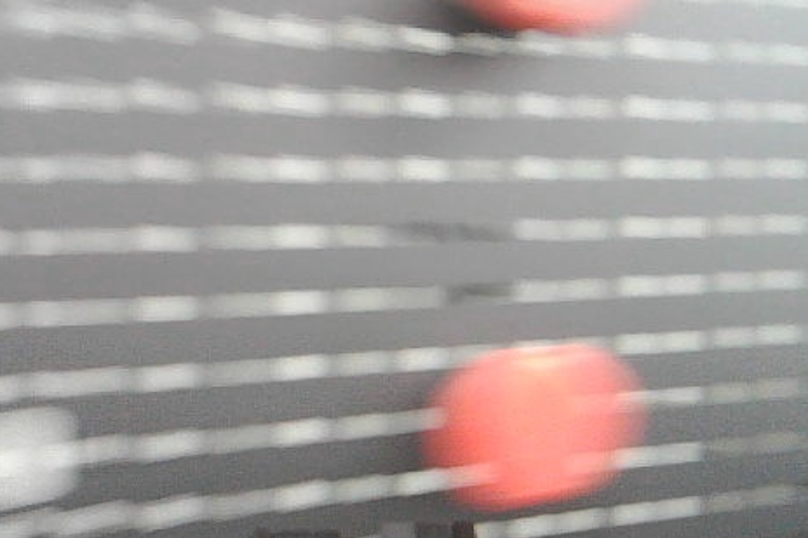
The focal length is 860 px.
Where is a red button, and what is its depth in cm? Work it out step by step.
Position in the image: (540, 422)
Endpoints: (520, 349), (545, 502)
Span in pixels = √((545 - 520)² + (502 - 349)²) = 155 px
Actual span ≈ 3.7 cm
Distance from the camera = focal length × actual span / span in pixels = 860 × 3.7 / 155 = 20.5 cm
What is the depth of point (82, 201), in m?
0.188
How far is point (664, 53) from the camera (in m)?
0.231
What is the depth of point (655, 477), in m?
0.248
